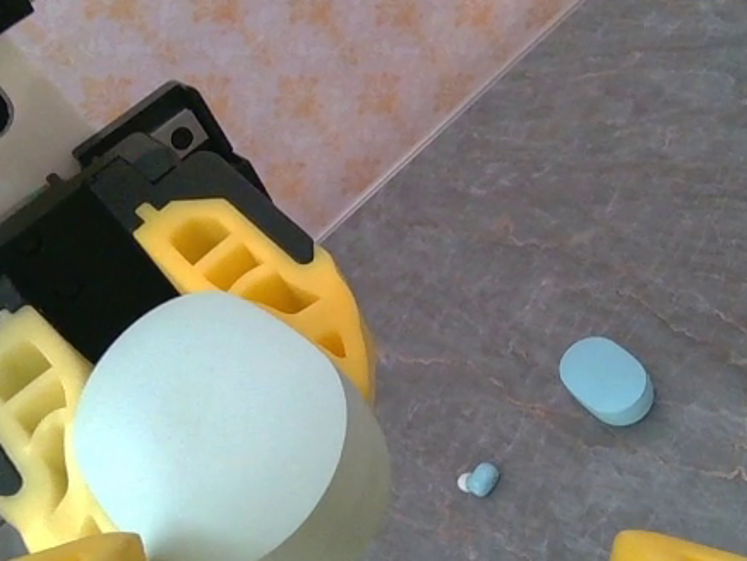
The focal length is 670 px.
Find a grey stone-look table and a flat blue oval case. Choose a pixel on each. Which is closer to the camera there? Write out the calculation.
Grey stone-look table: at (711, 112), depth: about 50.0 cm
Flat blue oval case: at (607, 381), depth: about 39.5 cm
Compare the depths: 39.5 < 50.0
Closer: flat blue oval case
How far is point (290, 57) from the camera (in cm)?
68.1
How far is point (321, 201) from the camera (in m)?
0.778
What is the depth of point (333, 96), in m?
0.720
